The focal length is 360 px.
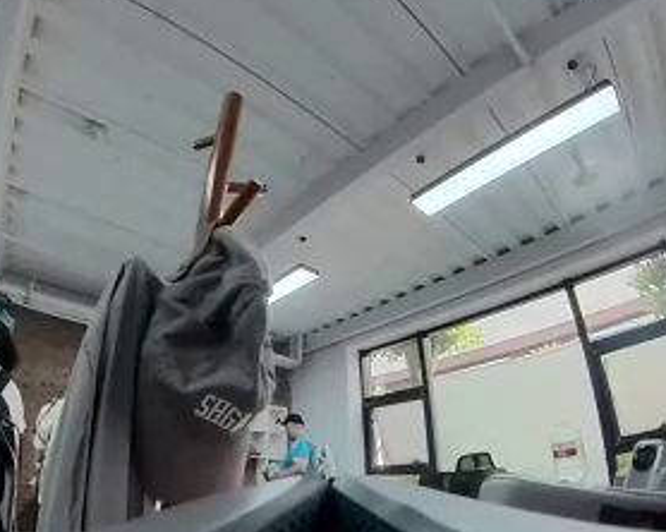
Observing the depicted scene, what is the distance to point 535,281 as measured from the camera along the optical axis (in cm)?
319.1

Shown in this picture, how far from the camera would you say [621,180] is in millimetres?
2453

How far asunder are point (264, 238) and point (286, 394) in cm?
259.9

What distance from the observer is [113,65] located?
1595 mm

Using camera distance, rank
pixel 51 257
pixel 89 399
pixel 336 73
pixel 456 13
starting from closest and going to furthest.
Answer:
pixel 89 399 → pixel 456 13 → pixel 336 73 → pixel 51 257

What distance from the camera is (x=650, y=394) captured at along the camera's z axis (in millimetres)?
2389

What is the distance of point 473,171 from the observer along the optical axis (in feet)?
6.213

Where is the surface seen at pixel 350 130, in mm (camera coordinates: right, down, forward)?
(105, -802, 2095)

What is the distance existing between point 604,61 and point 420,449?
3.656 meters

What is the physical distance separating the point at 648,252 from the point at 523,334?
56.13 inches

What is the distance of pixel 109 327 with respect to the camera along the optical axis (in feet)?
0.984

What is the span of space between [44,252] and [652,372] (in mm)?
5623

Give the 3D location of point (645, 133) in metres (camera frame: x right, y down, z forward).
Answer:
(2.148, -0.976, 2.009)

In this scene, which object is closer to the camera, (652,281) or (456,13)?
(456,13)

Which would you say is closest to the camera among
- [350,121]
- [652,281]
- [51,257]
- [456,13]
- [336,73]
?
[456,13]

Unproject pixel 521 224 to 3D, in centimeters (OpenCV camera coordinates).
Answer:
(164.4, -39.2, 298.0)

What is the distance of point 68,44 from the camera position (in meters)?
1.444

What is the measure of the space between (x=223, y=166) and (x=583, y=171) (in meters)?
2.184

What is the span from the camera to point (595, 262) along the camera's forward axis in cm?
292.6

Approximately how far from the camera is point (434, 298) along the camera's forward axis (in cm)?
374.4

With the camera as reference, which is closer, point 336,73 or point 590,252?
point 336,73

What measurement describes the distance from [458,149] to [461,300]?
1835 millimetres

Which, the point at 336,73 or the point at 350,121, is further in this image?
the point at 350,121
